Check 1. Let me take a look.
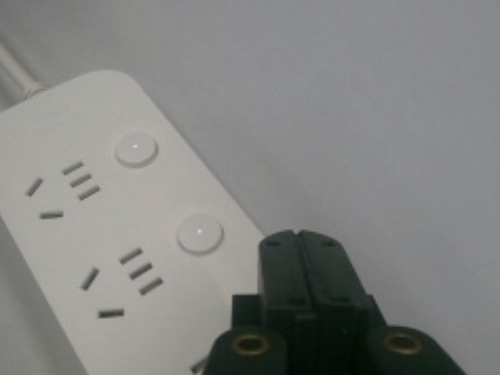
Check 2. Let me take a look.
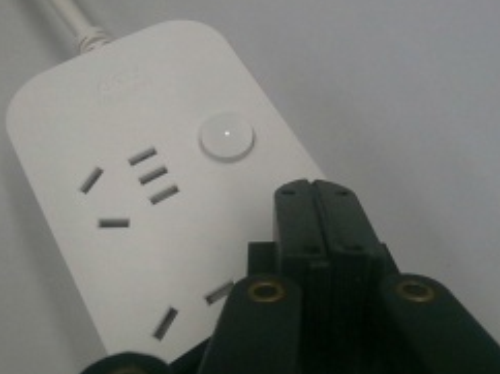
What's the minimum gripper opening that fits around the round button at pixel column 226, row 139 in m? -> 0.014
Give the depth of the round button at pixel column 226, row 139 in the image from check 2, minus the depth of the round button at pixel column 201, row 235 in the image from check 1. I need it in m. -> -0.028
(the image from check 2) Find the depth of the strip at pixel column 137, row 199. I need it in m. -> 0.114
